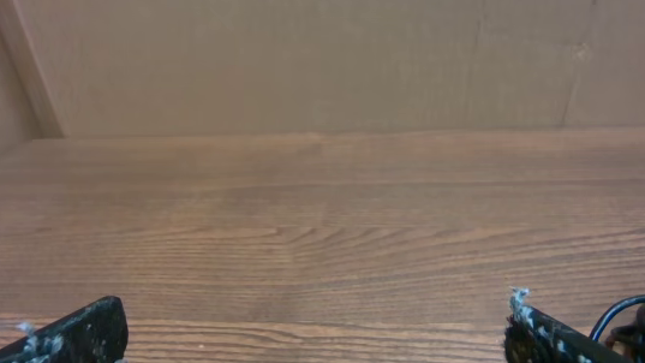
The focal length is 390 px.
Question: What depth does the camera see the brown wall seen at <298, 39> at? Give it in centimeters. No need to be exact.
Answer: The depth is 57cm.

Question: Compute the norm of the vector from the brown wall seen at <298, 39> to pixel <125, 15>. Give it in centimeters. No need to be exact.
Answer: About 26cm apart.

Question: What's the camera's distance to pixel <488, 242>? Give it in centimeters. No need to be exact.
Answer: It's 37cm away.

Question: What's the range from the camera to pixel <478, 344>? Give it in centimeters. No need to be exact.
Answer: 28cm.

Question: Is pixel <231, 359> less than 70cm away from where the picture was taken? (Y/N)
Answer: Y

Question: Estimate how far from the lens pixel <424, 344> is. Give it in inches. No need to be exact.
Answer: 11in, roughly.

